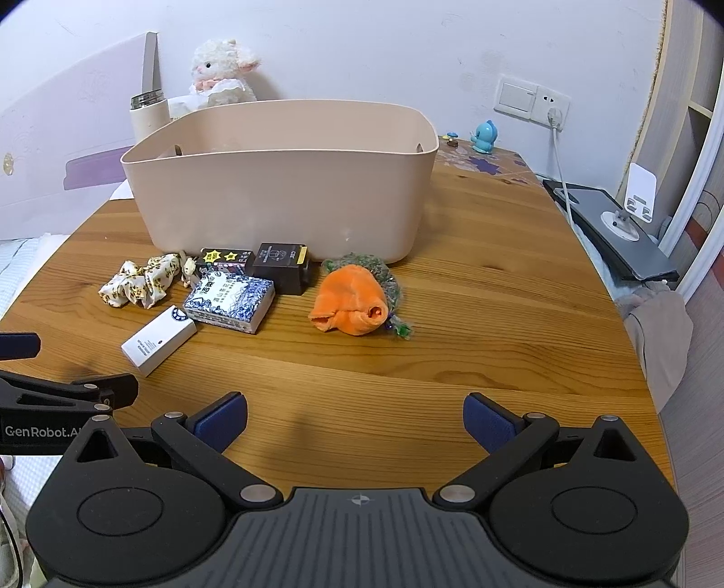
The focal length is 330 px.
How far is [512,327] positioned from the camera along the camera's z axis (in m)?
0.28

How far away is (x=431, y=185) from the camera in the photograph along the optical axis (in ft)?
1.51

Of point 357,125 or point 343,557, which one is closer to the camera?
point 343,557

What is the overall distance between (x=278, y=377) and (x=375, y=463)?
0.09 meters

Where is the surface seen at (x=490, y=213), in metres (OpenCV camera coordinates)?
(0.178, -0.143, 0.421)

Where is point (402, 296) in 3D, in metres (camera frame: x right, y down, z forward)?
(0.037, -0.019, 0.294)

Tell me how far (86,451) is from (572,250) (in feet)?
1.62

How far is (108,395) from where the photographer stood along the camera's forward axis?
0.440 feet

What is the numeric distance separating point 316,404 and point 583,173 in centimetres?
84.1

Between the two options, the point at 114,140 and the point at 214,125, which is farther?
the point at 114,140

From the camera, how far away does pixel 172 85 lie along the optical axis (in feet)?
1.94

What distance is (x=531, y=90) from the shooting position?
21.15 inches

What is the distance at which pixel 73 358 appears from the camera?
0.735ft

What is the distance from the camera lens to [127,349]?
22.0 cm

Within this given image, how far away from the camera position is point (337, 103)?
36.3 cm

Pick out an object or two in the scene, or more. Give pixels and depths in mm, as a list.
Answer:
- wall socket [534,98]: 550 mm
- bin [281,180]: 241 mm
- scrunchie [137,281]: 260 mm
- small blue figurine [483,136]: 580 mm

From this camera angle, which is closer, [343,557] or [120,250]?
[343,557]

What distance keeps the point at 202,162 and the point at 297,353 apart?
0.560 ft
